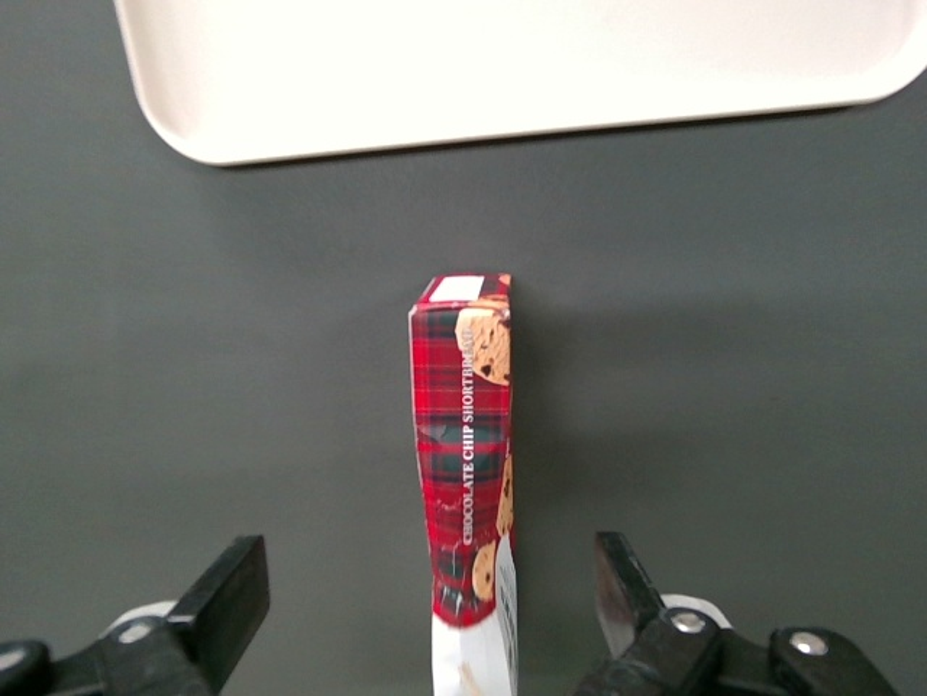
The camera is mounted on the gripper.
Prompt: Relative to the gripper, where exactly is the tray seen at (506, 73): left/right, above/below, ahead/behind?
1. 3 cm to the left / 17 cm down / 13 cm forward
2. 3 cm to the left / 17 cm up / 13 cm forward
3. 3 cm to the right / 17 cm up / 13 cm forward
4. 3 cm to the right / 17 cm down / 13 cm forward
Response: 3. 3 cm to the right / 17 cm up / 13 cm forward

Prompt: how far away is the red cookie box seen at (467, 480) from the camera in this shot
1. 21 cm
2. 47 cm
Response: 1. 21 cm

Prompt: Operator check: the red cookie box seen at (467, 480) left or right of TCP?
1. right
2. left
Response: 1. right

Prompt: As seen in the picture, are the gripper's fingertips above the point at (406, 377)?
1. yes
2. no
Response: 2. no

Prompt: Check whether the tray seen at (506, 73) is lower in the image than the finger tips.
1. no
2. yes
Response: 1. no

